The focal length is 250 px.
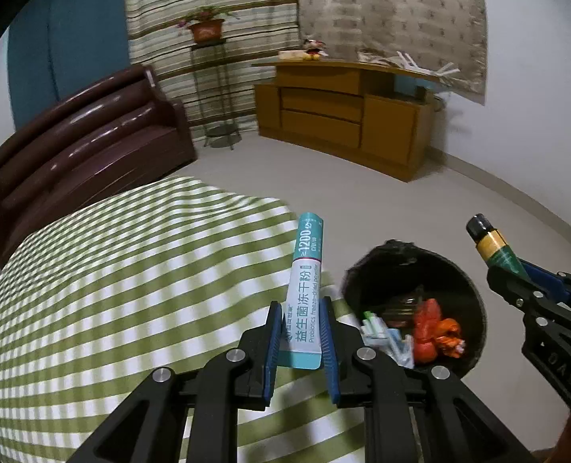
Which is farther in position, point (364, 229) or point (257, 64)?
point (257, 64)

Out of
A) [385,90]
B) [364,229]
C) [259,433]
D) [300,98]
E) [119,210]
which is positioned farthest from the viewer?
[300,98]

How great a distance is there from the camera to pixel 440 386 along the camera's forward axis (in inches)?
2.01

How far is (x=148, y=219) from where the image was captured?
284 millimetres

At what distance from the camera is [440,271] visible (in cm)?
31.1

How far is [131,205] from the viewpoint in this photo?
317 millimetres

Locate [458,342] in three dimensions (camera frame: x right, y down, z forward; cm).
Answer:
(22.6, 14.4, 23.8)

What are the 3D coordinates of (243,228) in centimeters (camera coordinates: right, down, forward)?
(-4.0, -0.3, 22.7)

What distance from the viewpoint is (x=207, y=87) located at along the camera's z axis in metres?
1.638

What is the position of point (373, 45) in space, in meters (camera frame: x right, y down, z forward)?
(0.550, -1.249, 1.199)

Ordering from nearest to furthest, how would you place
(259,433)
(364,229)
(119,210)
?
(259,433), (119,210), (364,229)

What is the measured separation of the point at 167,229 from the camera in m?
0.251

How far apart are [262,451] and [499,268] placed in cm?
18.1

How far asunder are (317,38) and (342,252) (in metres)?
1.696

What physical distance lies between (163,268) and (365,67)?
1249mm

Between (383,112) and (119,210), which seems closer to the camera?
(119,210)

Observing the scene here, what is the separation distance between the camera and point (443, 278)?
30.8 cm

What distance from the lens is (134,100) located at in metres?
1.503

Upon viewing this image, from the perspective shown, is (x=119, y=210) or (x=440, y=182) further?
(x=440, y=182)

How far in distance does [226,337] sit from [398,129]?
4.200ft

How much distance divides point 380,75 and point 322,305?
4.771ft

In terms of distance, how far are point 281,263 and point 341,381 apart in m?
0.129

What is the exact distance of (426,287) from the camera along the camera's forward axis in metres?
0.330
